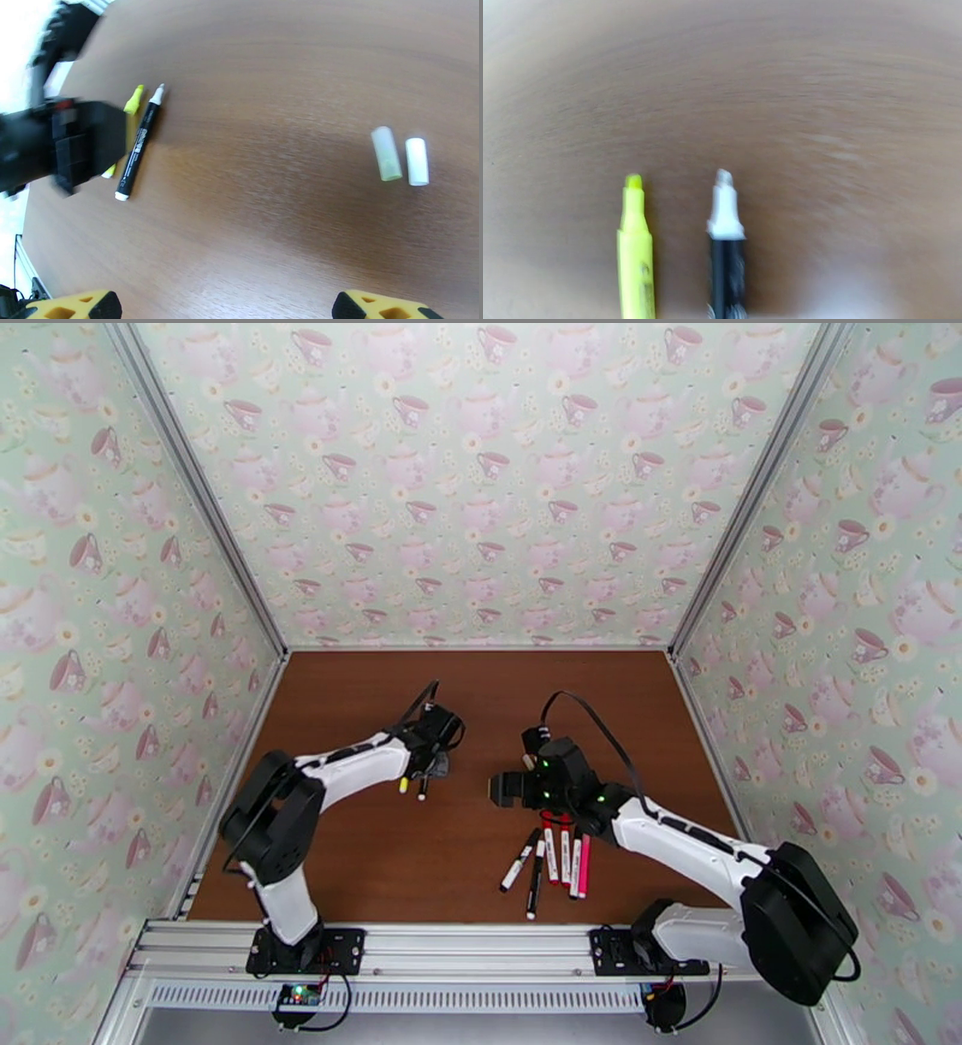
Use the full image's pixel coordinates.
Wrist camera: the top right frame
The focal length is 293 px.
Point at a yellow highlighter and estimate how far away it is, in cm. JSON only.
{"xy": [635, 271], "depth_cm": 11.6}
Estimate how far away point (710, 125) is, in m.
0.131
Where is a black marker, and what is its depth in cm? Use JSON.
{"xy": [726, 271], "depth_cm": 11.6}
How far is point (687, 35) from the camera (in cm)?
13.3
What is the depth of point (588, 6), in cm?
14.0
